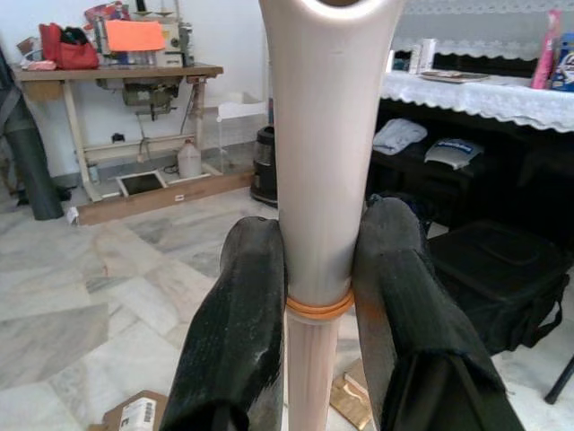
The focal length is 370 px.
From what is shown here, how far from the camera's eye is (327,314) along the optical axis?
102mm

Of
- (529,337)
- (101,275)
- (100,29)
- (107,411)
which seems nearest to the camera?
(107,411)

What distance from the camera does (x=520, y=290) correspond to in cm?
101.7

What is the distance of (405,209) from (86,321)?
1.311m

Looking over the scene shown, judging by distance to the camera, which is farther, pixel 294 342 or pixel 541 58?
pixel 541 58

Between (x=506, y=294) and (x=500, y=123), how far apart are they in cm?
64.6

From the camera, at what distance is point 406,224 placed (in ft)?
0.311

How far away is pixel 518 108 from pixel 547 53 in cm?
17.0

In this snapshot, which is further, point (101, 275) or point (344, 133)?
point (101, 275)

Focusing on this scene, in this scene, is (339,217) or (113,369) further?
(113,369)

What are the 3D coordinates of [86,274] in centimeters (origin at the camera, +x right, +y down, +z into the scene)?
(-76.8, 22.9, 137.7)

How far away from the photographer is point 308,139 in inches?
2.87

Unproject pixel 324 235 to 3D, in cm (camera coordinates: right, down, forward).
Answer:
(0.8, 0.5, 8.5)

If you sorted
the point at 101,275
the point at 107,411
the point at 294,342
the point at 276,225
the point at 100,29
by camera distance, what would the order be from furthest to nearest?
1. the point at 100,29
2. the point at 101,275
3. the point at 107,411
4. the point at 294,342
5. the point at 276,225

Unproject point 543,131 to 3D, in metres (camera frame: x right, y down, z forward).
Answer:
(0.867, -0.281, 1.238)

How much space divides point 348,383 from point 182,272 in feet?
2.472

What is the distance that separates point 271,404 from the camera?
61mm

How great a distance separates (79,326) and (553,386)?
137.7cm

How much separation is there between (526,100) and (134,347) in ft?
4.707

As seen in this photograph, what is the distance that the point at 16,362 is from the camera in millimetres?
1024

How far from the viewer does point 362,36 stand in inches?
2.44

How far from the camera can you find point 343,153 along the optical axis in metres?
0.074

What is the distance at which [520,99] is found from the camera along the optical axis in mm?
1166
